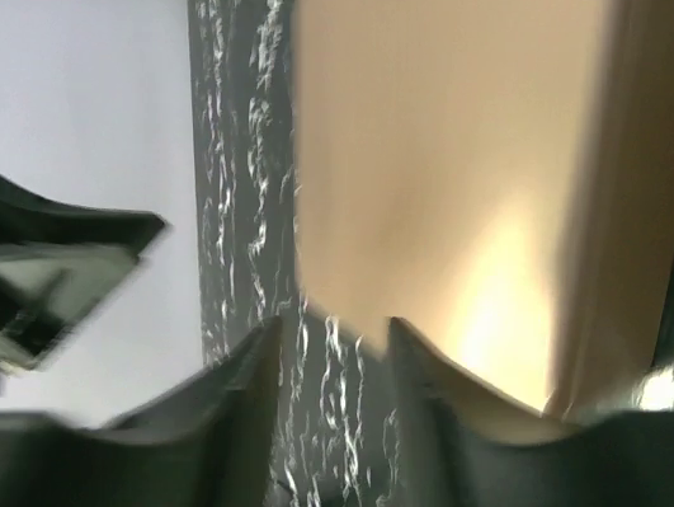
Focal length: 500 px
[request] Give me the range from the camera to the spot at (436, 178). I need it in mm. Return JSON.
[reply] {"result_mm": 189}
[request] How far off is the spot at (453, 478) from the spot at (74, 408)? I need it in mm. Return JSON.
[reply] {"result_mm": 882}
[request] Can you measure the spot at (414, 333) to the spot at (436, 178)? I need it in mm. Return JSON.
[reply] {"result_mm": 85}
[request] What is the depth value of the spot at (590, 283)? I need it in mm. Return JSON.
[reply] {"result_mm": 155}
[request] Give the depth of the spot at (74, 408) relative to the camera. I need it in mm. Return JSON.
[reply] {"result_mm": 796}
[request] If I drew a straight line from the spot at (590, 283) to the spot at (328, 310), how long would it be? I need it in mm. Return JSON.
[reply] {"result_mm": 154}
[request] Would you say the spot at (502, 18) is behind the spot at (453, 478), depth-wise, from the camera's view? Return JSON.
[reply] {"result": true}
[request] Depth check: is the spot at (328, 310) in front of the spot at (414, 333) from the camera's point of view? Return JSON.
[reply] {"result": false}
